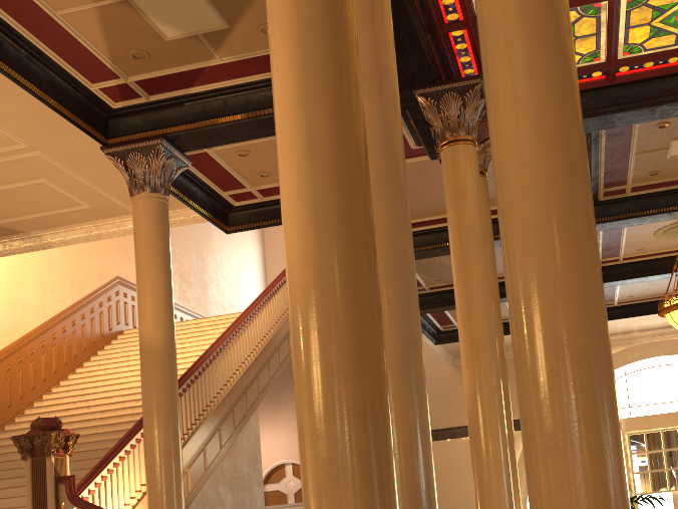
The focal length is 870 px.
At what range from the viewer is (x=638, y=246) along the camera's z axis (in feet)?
49.7

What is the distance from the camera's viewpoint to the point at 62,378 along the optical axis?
16.1 metres

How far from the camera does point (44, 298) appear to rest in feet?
52.9

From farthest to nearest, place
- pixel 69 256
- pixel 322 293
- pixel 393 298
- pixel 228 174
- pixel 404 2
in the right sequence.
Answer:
pixel 69 256
pixel 228 174
pixel 404 2
pixel 393 298
pixel 322 293

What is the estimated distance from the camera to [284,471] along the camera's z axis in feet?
63.4

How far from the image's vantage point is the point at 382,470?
120 inches

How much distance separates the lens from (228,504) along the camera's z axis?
501 inches

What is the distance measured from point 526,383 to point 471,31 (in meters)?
5.69

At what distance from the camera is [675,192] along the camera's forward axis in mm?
12473

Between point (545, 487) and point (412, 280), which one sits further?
point (412, 280)

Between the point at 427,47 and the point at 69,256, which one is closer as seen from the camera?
the point at 427,47

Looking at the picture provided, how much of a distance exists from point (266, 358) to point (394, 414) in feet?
37.4

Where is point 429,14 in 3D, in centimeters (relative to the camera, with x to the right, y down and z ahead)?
(77, -201, 783)

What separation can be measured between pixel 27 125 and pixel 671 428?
18818 mm

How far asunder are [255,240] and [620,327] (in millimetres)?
11169

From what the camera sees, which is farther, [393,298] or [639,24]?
[639,24]

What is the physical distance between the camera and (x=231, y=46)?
8.27 meters

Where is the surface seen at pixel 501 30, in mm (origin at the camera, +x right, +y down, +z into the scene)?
(588, -804, 3300)

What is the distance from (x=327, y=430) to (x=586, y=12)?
607 cm

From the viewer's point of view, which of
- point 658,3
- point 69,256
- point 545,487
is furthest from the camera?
point 69,256

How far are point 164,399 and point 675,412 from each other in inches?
712

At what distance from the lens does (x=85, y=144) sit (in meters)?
10.2

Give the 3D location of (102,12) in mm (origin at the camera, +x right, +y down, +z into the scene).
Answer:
(-1893, -1894, 7695)
